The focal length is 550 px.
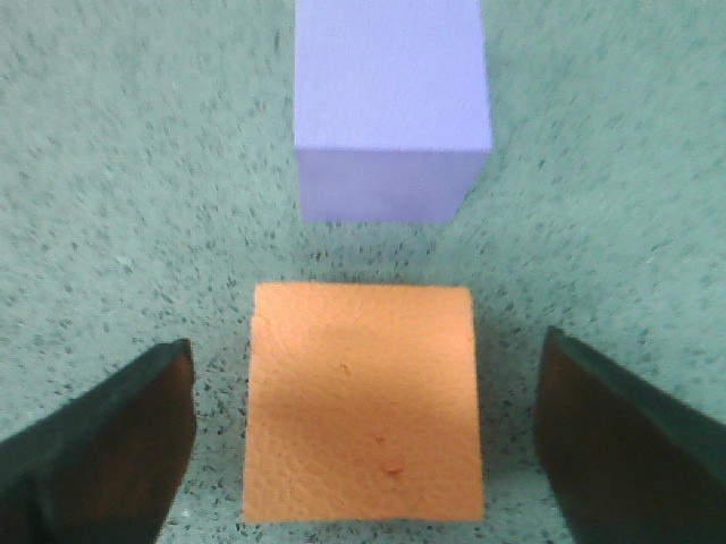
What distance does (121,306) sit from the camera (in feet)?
0.685

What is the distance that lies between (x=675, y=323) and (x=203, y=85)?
0.711 ft

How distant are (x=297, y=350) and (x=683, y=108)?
21.2 cm

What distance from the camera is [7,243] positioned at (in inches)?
8.42

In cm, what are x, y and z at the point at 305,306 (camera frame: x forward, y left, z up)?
(15.2, 1.6, -1.6)

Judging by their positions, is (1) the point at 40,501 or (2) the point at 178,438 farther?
(2) the point at 178,438

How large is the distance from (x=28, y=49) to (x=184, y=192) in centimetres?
9.8

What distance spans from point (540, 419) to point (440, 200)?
0.360 feet

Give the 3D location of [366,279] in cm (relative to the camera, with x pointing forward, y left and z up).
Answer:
(21.8, -0.1, -1.3)

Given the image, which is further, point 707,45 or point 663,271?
point 707,45

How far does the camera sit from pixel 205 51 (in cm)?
24.7

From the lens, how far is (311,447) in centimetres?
14.0

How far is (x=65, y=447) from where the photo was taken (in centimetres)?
6.9

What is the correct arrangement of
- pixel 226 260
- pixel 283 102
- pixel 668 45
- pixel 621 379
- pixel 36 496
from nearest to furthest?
1. pixel 36 496
2. pixel 621 379
3. pixel 226 260
4. pixel 283 102
5. pixel 668 45

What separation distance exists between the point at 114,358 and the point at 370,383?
0.356 ft

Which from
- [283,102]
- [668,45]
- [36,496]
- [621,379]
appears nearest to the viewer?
[36,496]

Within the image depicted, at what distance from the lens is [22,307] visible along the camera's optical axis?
0.207 metres

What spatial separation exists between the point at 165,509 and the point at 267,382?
5.4 cm

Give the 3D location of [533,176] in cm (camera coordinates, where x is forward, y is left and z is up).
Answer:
(23.7, -7.2, 3.0)

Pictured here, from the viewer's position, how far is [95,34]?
0.808 ft

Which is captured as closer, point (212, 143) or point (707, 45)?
point (212, 143)

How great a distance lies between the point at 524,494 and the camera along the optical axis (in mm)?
196

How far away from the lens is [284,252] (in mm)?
220
